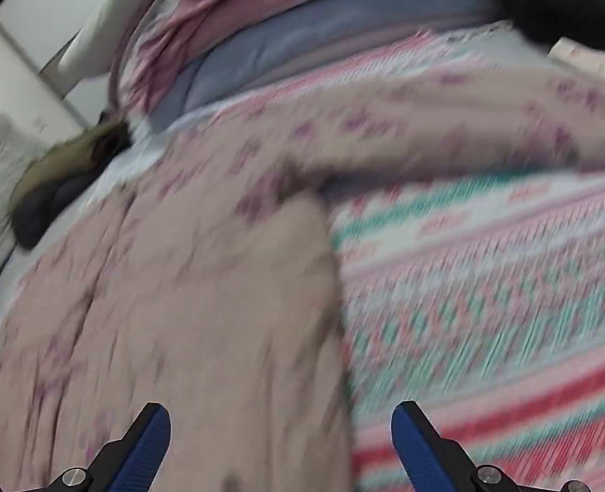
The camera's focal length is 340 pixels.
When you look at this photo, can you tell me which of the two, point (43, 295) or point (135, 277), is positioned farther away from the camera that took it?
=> Point (43, 295)
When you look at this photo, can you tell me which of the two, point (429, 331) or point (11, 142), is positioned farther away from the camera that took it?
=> Point (11, 142)
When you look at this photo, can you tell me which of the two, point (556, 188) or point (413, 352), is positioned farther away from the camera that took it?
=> Point (556, 188)
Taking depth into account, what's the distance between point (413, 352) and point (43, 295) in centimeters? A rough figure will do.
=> About 49 centimetres
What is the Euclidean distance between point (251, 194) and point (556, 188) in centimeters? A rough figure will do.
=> About 22 centimetres
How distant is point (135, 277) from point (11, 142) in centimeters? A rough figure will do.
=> About 158 centimetres
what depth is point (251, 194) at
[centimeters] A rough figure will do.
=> About 26 centimetres
